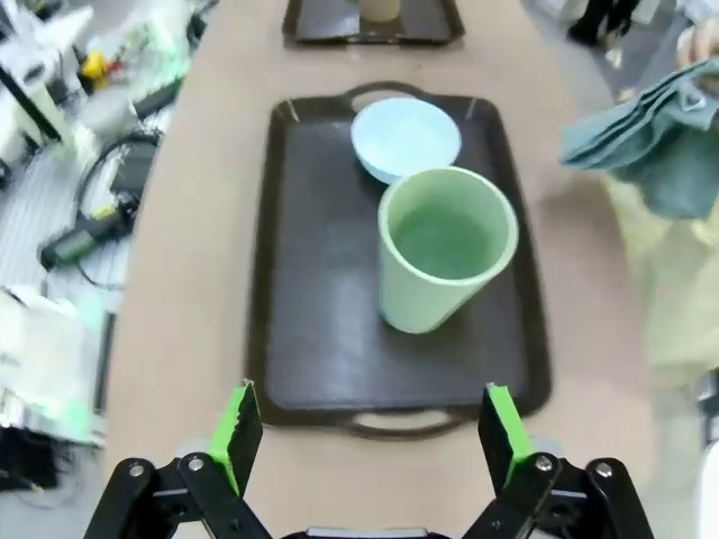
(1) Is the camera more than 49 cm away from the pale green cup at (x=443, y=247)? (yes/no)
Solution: no
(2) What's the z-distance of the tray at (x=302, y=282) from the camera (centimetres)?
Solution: It's about 40.2 cm away.
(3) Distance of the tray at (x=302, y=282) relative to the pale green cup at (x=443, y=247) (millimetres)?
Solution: About 144 mm.
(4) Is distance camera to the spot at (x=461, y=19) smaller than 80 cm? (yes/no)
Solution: yes
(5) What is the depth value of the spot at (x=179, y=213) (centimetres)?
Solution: 44.0 cm or so.
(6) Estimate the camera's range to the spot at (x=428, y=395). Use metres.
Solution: The camera is 0.363 m from the spot at (x=428, y=395).
